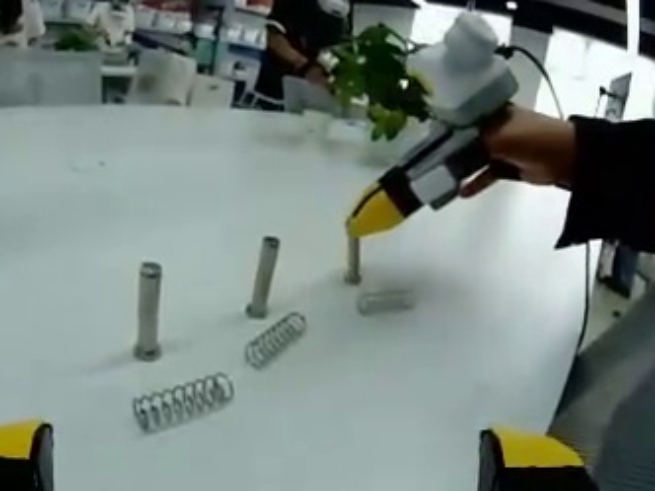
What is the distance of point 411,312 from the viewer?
348 mm

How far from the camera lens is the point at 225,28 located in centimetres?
378.7

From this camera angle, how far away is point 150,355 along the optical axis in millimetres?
217

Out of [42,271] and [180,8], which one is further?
[180,8]

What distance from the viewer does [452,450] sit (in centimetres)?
21.2

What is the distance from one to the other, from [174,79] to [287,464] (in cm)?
296.2

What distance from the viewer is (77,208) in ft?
1.224

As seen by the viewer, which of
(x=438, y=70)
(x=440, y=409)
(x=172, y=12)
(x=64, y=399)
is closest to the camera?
(x=64, y=399)

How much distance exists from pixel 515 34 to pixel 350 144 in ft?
14.507

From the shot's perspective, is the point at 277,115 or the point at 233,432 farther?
the point at 277,115

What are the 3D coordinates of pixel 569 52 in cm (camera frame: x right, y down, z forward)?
(288.1, -218.6, 388.7)

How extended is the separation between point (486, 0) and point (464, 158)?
529.8 centimetres

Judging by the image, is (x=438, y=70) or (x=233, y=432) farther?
(x=438, y=70)

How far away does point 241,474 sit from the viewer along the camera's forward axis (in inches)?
6.59

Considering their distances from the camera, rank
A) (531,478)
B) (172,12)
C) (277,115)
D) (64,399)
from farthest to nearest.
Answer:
1. (172,12)
2. (277,115)
3. (64,399)
4. (531,478)

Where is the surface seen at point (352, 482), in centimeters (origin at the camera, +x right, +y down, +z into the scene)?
(1.5, 11.4, 17.9)

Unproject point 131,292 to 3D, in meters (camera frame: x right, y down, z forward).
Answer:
(-0.138, 0.034, 0.271)

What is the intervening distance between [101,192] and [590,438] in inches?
20.76

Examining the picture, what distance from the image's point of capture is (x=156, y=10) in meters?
3.793

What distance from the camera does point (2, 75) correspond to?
815 millimetres

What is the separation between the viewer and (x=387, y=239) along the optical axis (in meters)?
0.499

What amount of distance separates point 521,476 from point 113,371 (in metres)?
0.203

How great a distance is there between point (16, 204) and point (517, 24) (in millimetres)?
5341
